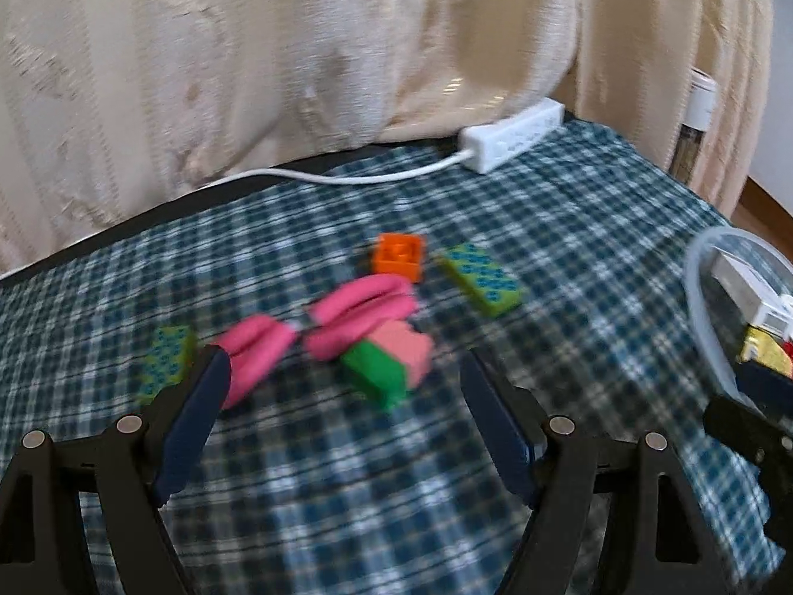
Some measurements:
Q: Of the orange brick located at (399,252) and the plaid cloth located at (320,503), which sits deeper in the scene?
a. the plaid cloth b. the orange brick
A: b
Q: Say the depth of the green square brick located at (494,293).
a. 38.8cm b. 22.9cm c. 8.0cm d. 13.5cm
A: b
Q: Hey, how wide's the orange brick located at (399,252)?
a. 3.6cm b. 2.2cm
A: a
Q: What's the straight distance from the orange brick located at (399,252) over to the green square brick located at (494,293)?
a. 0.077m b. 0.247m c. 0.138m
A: a
